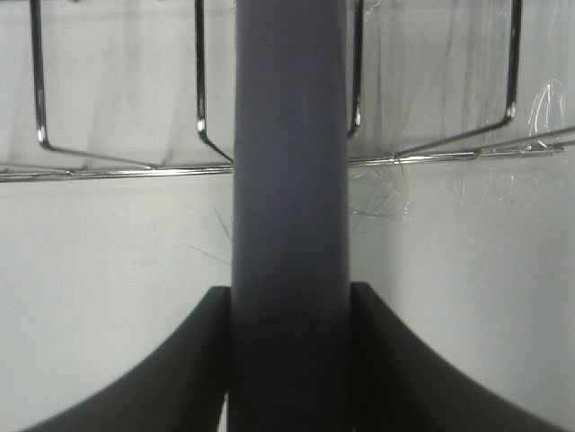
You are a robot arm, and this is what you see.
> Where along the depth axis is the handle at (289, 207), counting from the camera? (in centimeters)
10 centimeters
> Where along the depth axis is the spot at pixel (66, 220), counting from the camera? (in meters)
0.22 meters
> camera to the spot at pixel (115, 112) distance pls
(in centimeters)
22 centimeters
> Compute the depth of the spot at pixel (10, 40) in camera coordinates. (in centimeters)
21 centimeters
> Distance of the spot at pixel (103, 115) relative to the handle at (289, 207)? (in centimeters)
15 centimeters
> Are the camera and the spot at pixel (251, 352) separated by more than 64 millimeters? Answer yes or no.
yes
